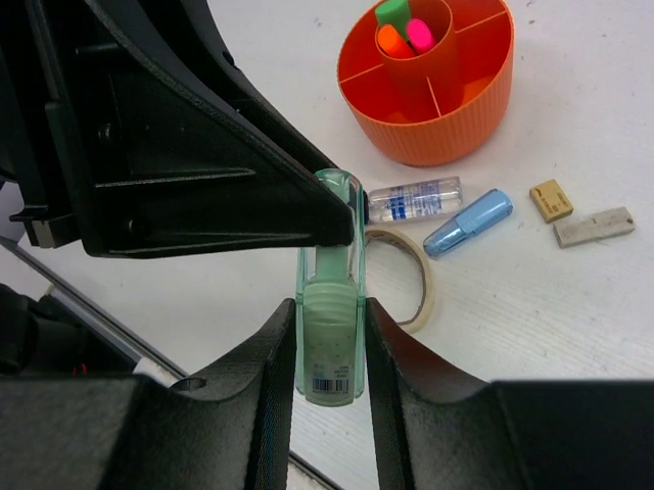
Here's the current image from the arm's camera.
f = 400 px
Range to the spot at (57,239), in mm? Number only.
122
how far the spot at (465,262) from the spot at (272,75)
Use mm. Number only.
357
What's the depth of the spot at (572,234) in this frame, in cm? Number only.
32.3
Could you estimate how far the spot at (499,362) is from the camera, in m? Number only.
0.319
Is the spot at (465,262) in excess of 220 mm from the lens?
Yes.
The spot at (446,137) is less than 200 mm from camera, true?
No.
